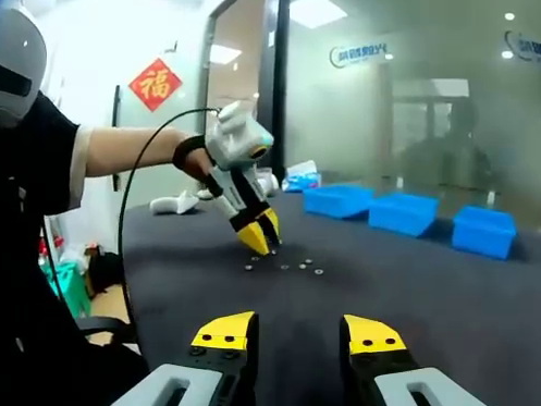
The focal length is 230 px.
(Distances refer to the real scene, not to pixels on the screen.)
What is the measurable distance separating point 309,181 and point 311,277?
1.899 ft

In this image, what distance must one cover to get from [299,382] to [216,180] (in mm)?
241

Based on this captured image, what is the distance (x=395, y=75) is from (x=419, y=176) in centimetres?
33.1

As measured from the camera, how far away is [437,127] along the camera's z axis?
1.635 ft

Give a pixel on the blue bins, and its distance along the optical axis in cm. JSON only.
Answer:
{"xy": [404, 212], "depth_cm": 36.6}

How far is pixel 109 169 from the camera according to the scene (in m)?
0.286

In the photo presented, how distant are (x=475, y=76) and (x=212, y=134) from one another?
2.199ft

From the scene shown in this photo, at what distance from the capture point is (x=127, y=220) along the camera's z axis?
1.650ft

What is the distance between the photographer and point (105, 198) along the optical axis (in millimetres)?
1429

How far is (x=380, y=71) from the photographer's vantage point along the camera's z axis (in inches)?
23.72

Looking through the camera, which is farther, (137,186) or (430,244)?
(137,186)

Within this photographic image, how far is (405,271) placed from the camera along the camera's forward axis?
9.70 inches

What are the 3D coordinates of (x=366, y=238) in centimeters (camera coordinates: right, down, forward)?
(16.3, 6.2, 36.9)

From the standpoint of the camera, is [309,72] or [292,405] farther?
[309,72]

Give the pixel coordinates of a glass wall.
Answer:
[431,81]

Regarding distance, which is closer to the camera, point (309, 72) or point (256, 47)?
point (309, 72)

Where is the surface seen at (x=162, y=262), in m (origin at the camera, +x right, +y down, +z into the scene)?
(-0.153, 0.082, 0.292)

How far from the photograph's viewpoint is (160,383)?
0.049 m

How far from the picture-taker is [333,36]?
2.335ft
